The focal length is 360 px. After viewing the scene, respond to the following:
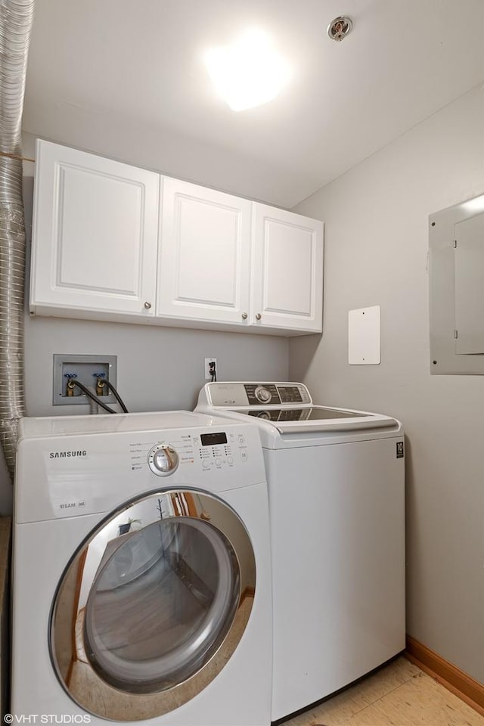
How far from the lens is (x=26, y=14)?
0.93 metres

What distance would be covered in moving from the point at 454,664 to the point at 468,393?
3.44ft

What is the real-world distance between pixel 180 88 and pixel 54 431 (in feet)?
4.47

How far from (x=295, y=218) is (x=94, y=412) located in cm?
151

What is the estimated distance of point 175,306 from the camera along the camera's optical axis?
67.8 inches

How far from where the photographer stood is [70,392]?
5.74 ft

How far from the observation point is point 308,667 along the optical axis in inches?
50.9

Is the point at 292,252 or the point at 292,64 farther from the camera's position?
the point at 292,252

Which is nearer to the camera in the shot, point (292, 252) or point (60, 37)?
point (60, 37)

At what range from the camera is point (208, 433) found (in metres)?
1.18

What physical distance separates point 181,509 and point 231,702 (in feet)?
2.13

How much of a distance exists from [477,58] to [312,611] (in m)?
2.05

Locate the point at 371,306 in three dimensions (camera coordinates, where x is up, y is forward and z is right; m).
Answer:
(0.28, 1.83, 0.65)

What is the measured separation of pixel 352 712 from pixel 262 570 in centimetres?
69

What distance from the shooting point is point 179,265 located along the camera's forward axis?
174 centimetres

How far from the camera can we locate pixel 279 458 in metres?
1.28

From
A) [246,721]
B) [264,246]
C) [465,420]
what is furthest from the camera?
[264,246]

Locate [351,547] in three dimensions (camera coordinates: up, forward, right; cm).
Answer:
(-71, 141, 42)

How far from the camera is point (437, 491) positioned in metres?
1.51

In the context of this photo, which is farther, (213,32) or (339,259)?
(339,259)

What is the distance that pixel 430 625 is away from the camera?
1507mm

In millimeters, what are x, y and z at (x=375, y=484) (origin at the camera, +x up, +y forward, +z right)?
(-492, 1475, 541)

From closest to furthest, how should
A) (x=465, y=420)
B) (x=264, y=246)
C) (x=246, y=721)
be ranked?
(x=246, y=721), (x=465, y=420), (x=264, y=246)
